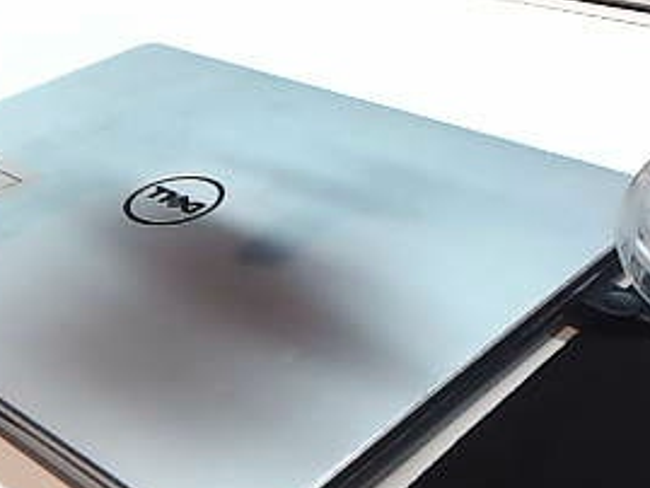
the spot at (x=64, y=187) camera distance (centimetres):
47
the spot at (x=175, y=80) depth value (centimetres):
56
the spot at (x=20, y=438) depth estimate (centimetres):
34
depth separation the spot at (x=303, y=474) to the spot at (x=286, y=148) (centimetres):
17
the spot at (x=540, y=18) to the spot at (x=189, y=109) depth separation (centimetres):
12
est. distance the spot at (x=189, y=109) to the spot at (x=286, y=148) (centimetres):
7
